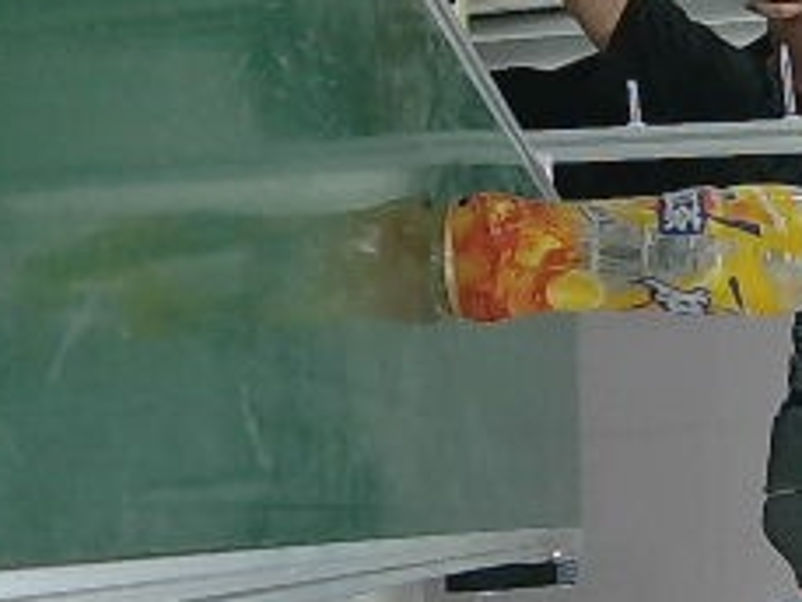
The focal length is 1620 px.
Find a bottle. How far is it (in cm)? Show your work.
Position in the image: (747, 246)
Opposite edges: (662, 198), (665, 310)
Size in the image = √((665 − 662)² + (310 − 198)²) = 112 px
True size ≈ 6.1 cm
Distance from the camera = focal length × true size ÷ size in the image = 1620 × 6.1 ÷ 112 = 88.2 cm
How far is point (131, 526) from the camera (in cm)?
37.7
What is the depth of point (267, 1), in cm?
51.0
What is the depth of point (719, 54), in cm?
190.1
